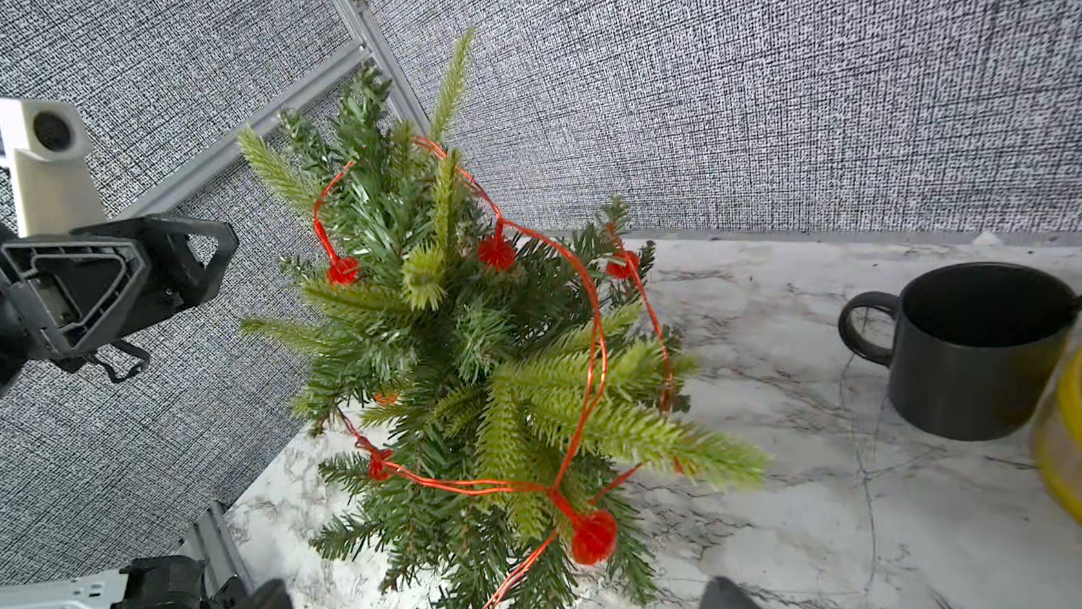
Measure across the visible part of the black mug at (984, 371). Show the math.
Actual size ≈ 12.2 cm
Edge pixels: (984, 262), (984, 440)
Size in pixels = 440 - 262 = 178 px
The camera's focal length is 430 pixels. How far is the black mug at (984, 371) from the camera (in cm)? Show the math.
Distance = focal length · actual size / size in pixels = 430 · 12.2 / 178 = 29.5 cm
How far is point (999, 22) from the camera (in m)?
0.336
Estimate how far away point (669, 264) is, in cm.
63.0
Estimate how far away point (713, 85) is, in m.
0.498
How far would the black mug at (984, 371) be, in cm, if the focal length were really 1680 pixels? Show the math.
Distance = focal length · actual size / size in pixels = 1680 · 12.2 / 178 = 115.1 cm
